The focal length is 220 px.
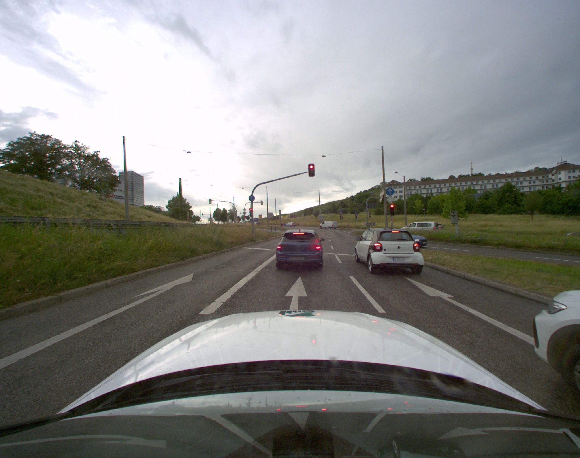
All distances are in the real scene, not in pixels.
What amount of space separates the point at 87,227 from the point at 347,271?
29.0 ft

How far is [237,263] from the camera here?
358 inches

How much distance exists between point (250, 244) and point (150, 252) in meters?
9.43

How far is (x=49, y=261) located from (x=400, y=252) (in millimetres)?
9176

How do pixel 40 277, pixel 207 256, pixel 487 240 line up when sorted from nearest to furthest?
pixel 40 277, pixel 207 256, pixel 487 240

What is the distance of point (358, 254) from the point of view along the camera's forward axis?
374 inches

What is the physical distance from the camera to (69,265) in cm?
552

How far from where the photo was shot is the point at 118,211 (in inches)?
1192

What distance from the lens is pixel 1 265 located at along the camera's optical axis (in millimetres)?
4328

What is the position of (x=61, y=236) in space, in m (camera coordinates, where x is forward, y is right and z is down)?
(6.19, -6.65, 0.25)

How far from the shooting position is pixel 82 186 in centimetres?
3847

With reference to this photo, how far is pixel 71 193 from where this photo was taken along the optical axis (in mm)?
28824

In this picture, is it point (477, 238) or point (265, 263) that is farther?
point (477, 238)

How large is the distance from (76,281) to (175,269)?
2.78 m

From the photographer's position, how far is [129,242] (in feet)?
26.3

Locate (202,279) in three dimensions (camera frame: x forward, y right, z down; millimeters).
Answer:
(6319, -2671, 1497)

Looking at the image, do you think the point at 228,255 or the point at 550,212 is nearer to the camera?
the point at 228,255

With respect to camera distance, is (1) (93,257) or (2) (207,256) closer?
(1) (93,257)

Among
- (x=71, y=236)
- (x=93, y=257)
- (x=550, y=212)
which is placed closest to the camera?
(x=93, y=257)

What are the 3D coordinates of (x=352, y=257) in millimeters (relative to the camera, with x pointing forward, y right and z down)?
(11264, 3009, 1513)

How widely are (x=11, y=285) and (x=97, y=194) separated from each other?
44401 millimetres

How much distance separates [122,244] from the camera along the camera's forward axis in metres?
7.33

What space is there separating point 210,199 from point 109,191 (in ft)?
59.5
